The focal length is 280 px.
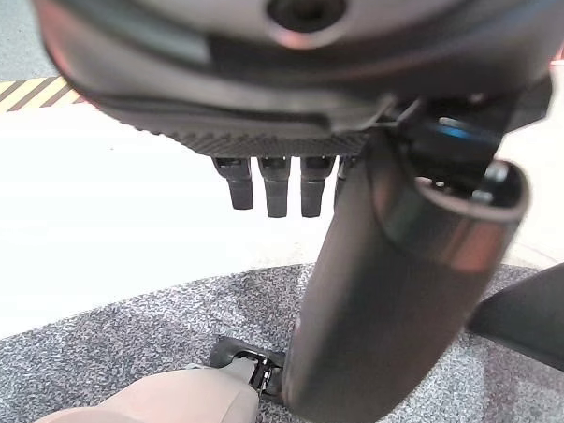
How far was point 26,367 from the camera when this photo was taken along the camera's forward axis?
413mm

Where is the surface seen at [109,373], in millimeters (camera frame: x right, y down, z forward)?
(-250, 237, 420)

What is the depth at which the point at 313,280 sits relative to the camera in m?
0.073

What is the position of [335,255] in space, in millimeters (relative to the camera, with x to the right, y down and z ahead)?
(12, 10, 62)

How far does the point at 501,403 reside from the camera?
1.492 ft

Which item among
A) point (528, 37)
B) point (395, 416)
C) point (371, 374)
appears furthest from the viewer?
point (395, 416)

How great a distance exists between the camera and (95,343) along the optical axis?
17.05 inches

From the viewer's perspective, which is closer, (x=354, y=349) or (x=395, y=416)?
(x=354, y=349)

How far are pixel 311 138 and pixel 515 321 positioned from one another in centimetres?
50.2

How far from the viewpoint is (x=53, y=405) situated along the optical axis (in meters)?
0.399

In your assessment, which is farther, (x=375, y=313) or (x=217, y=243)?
(x=217, y=243)

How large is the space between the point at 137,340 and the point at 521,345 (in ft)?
1.844

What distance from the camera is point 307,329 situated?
7.3cm

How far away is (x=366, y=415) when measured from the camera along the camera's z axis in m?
0.077

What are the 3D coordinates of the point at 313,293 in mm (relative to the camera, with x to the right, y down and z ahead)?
(8, 21, 72)

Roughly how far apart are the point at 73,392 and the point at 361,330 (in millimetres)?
521

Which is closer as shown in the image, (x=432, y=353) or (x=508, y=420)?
(x=432, y=353)

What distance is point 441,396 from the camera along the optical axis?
1.497 feet

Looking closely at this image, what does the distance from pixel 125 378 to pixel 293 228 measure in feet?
1.108

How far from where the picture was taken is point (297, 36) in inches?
1.88

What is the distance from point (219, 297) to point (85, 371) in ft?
0.684

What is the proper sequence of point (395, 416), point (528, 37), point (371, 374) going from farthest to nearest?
point (395, 416) → point (371, 374) → point (528, 37)

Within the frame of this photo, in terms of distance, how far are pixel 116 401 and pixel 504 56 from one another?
273 mm
